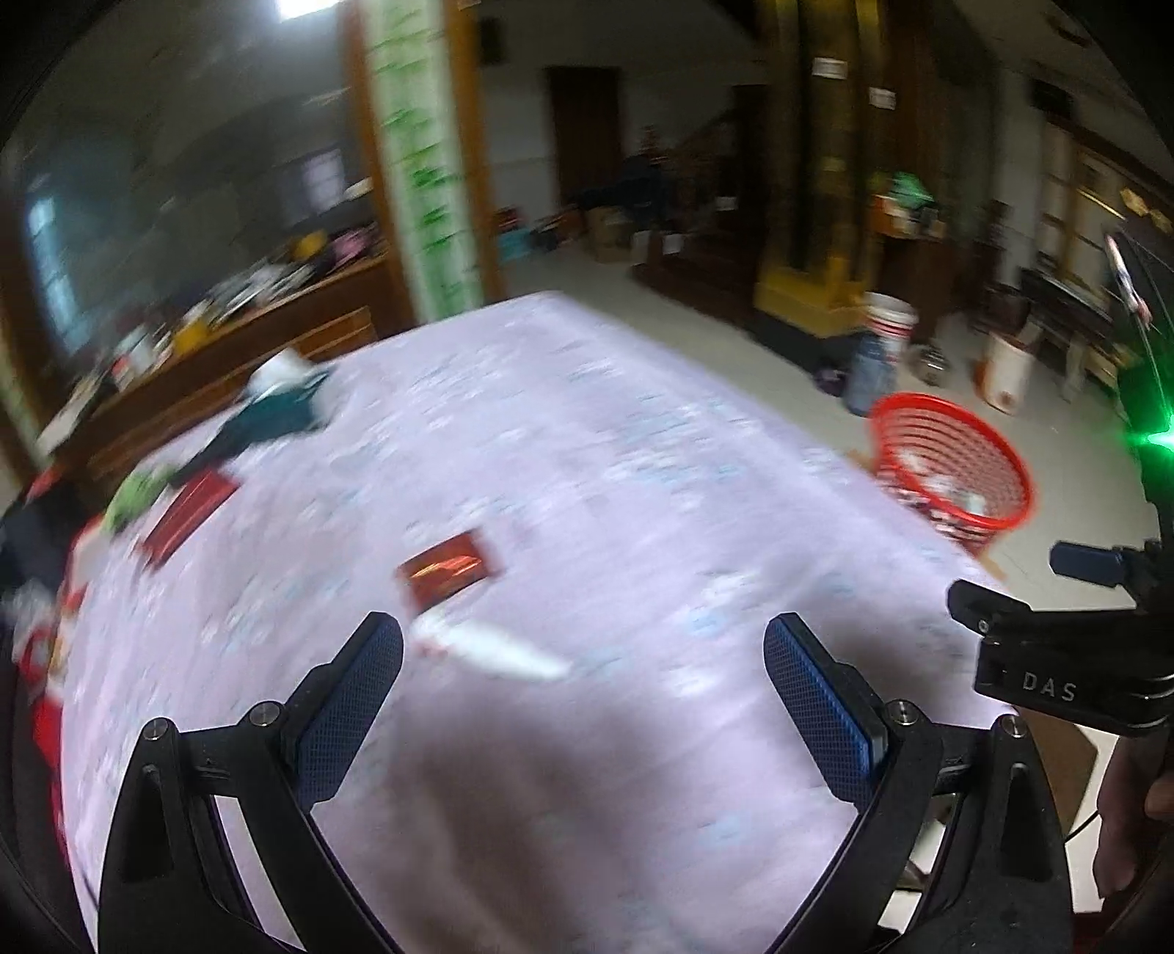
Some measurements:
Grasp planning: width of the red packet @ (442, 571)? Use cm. 3.7
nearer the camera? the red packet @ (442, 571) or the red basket red packet
